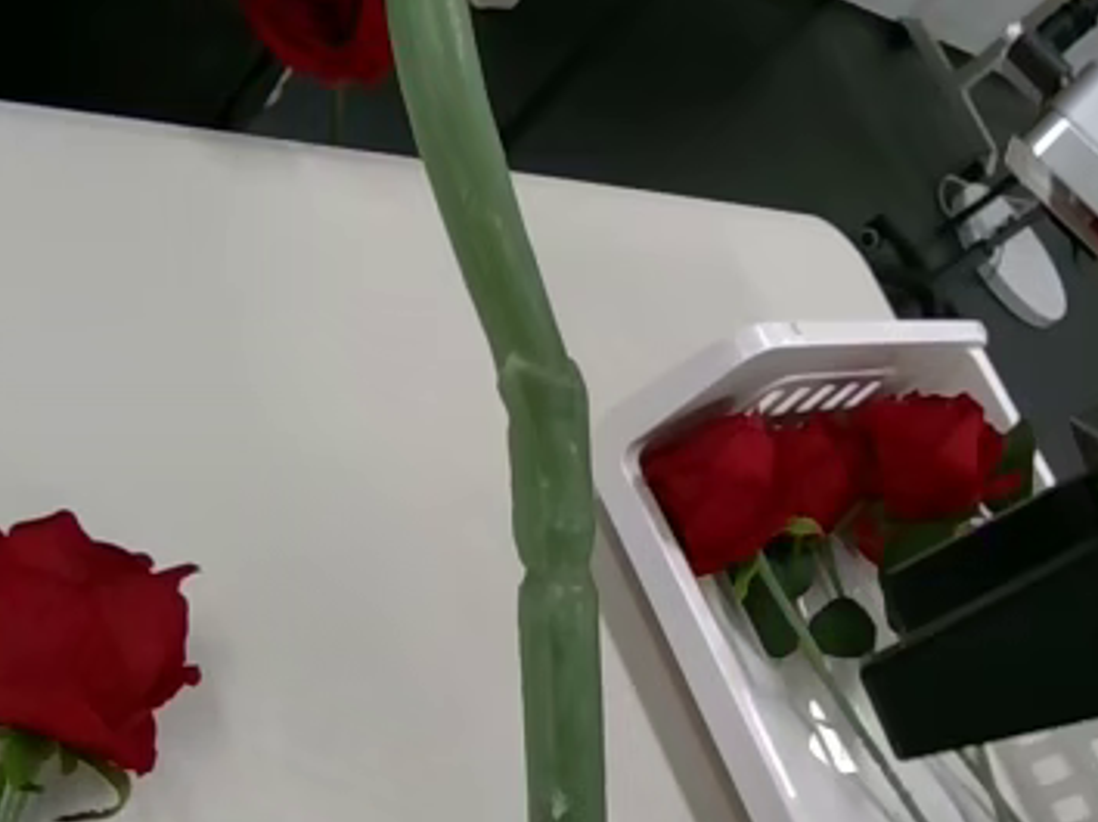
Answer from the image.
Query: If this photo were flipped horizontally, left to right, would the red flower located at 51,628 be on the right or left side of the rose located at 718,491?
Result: Right.
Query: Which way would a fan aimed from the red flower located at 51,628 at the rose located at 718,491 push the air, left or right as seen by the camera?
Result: Right.
